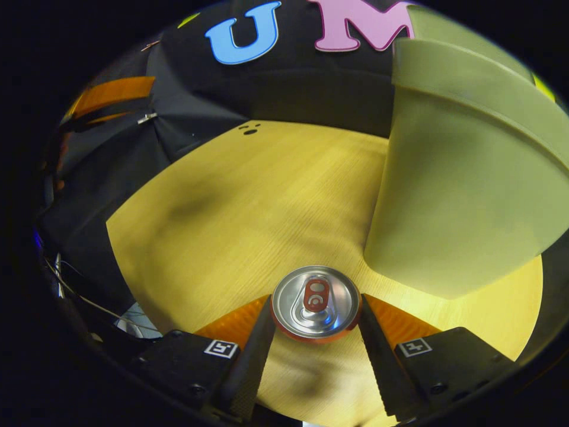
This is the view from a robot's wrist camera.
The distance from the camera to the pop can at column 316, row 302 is 119 millimetres.
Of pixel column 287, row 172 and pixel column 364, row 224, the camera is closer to pixel column 364, row 224.
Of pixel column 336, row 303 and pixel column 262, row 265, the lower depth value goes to pixel column 336, row 303.
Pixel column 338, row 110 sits 488 millimetres from the camera.
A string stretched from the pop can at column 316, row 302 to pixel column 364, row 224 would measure 208 millimetres.
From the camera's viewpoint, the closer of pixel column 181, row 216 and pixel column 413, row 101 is pixel column 413, row 101.
